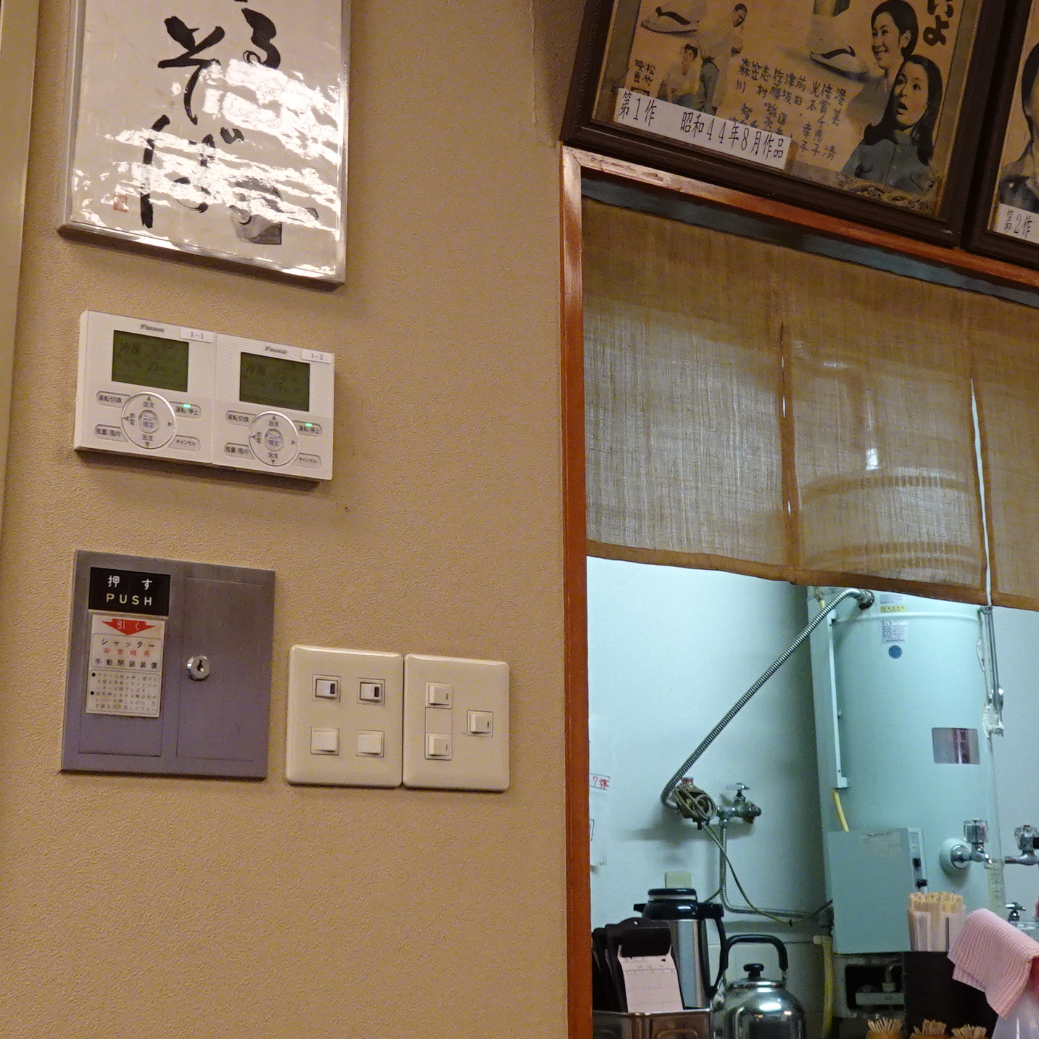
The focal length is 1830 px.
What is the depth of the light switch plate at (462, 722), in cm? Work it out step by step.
Endpoints: (455, 658), (455, 789)
Actual span: about 12.2 cm
Span in the image = 789 - 658 = 131 px
Distance from the camera = focal length * actual span / span in the image = 1830 * 12.2 / 131 = 170.4 cm
